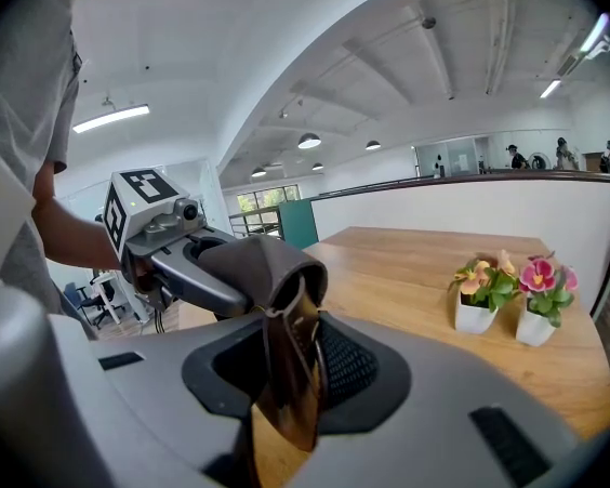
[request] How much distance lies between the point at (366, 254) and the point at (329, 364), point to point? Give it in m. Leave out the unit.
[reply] 0.57
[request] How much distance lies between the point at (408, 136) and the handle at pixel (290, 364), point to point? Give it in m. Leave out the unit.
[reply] 6.35
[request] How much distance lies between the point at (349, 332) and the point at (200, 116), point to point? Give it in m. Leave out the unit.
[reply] 4.29
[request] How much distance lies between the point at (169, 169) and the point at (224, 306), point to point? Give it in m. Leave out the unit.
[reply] 3.95
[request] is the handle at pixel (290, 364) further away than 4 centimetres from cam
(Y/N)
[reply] Y
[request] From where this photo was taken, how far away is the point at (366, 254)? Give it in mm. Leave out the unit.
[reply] 614
